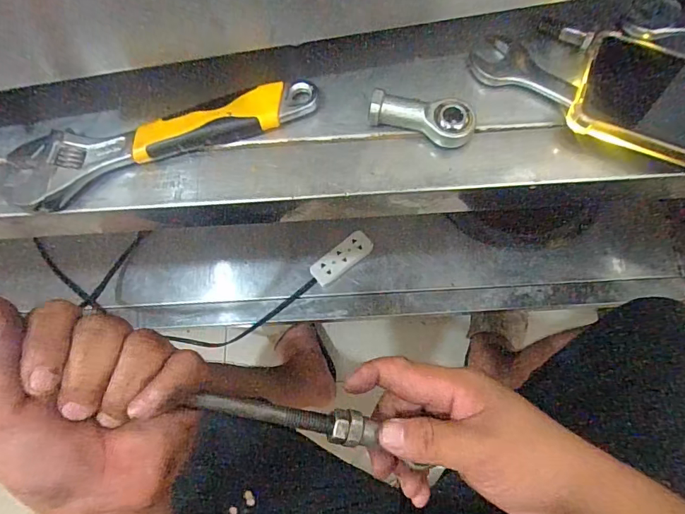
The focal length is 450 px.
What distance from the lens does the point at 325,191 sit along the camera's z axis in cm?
27.6

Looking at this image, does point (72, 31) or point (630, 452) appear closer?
point (72, 31)

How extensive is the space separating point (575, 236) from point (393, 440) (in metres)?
0.65

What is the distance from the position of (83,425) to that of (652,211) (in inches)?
33.28

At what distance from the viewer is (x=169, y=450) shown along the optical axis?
0.812 feet

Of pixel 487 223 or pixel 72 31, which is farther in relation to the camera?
pixel 487 223

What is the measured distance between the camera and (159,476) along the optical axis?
0.24m

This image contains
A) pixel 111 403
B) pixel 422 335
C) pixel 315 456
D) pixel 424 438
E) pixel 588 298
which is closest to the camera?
pixel 111 403

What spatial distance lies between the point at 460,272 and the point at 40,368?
2.198 feet

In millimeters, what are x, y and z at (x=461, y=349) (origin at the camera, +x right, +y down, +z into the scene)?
(267, 207, 1009)

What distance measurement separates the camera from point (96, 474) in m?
0.23

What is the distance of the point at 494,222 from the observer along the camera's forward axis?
78.6cm

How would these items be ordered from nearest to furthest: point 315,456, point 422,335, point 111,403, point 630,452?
point 111,403
point 315,456
point 630,452
point 422,335

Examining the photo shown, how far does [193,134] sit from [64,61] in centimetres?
8.7

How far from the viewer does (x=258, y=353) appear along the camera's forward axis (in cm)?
101.3

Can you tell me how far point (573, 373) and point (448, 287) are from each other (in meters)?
0.25

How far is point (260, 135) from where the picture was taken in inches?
11.22

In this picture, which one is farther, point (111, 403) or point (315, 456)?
point (315, 456)

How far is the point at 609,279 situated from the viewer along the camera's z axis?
0.75 m

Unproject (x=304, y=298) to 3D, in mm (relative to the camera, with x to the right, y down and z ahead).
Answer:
(-66, 70, 765)

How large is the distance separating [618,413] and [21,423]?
57.0cm

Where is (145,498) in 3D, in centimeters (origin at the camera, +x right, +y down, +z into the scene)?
(-10.6, 13.1, 24.2)

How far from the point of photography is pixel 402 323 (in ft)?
3.36
